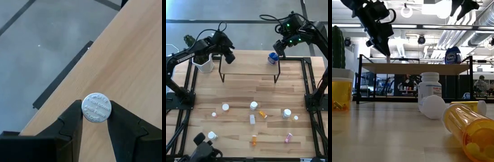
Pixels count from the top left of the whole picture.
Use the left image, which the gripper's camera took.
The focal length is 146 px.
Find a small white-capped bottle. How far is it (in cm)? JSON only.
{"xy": [96, 108], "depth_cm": 9.3}
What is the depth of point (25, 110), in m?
1.21
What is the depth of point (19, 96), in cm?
126.2
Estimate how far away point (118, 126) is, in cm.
8.0
